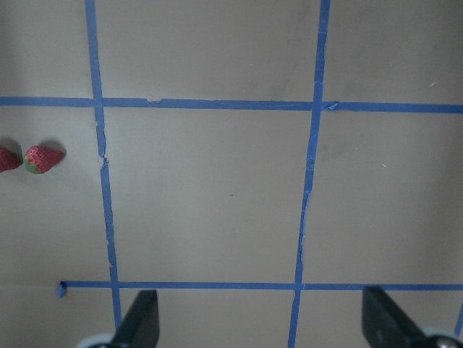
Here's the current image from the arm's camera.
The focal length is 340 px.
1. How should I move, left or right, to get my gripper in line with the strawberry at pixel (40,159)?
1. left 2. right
1
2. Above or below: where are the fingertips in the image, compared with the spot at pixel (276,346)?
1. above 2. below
1
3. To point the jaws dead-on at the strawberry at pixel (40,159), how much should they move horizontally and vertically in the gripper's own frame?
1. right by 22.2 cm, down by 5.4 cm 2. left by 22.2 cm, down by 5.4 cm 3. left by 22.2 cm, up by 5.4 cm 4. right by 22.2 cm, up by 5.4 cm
3
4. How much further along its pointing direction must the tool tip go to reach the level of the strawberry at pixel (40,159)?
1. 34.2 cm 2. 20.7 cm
2
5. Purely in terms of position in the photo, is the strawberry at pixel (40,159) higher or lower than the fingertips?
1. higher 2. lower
1
